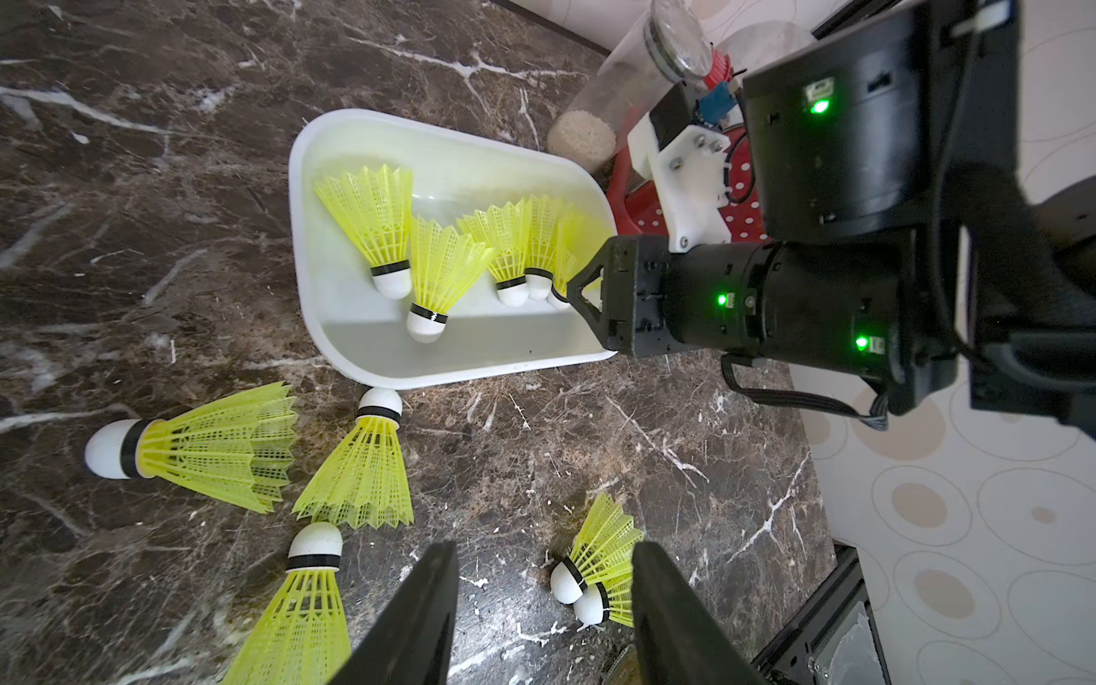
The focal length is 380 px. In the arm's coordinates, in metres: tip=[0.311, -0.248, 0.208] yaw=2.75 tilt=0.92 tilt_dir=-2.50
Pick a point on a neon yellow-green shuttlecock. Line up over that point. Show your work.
Neon yellow-green shuttlecock: pixel (355, 491)
Spot straight below the gripper: (390, 505)
Gap right in the picture ~ -0.022 m
Gap up in the picture ~ 0.009 m
Picture right, in the arm's axes = (cos(yaw), sin(yaw)) = (cos(2.75), sin(2.75)) = (-0.924, 0.382)
Picture up, in the arm's axes = (-sin(yaw), cos(yaw)) = (-0.382, -0.924)
Move = gap right * picture right + gap up * picture up = -0.022 * (-0.924, 0.382) + 0.009 * (-0.382, -0.924) = (0.017, -0.017) m
Goal = tip + move = (0.311, -0.248) + (0.017, -0.017) = (0.328, -0.265) m
Length of the move = sqrt(0.017**2 + (-0.017)**2) = 0.024 m
Already lined up (within 0.02 m)? 0.024 >= 0.02, so no
